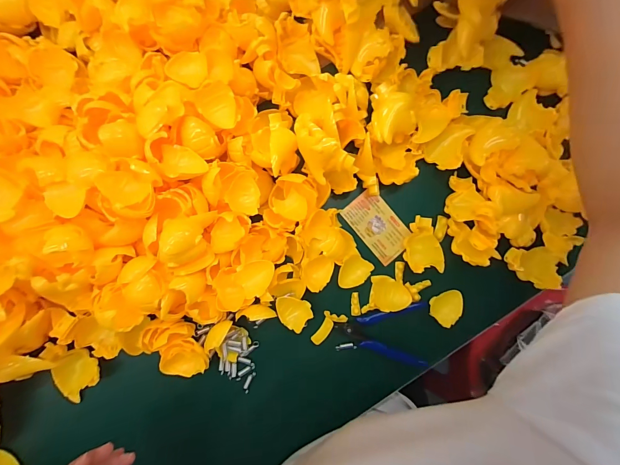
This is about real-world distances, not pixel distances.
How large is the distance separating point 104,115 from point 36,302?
0.728ft

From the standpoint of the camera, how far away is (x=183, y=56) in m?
0.343

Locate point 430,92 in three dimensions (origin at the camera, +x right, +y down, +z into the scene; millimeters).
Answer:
(156, -180, 408)

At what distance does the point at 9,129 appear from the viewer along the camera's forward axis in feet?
1.021

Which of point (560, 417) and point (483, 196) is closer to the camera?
point (560, 417)

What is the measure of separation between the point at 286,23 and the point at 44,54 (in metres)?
0.276

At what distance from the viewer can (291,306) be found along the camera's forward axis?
37.8 cm

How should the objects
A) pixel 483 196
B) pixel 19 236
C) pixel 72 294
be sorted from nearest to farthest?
1. pixel 19 236
2. pixel 72 294
3. pixel 483 196

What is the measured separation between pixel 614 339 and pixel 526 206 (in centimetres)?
23.2

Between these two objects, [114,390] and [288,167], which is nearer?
[288,167]

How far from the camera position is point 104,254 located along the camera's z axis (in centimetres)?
31.3

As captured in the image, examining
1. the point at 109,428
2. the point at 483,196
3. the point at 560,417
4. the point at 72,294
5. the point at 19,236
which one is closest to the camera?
the point at 560,417

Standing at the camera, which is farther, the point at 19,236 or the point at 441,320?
the point at 441,320

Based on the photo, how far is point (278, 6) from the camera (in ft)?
1.268

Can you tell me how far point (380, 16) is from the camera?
1.264 ft

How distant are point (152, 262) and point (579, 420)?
1.130ft

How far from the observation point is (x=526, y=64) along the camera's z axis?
40.5 cm

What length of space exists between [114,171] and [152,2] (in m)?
0.201

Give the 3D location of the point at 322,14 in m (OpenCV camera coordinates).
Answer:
(0.015, -0.254, 0.369)

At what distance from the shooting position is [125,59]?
376 mm

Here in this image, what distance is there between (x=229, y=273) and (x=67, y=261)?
14.6cm

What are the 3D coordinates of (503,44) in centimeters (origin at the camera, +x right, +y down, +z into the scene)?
(24.7, -23.9, 40.2)

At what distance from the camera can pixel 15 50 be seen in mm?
359
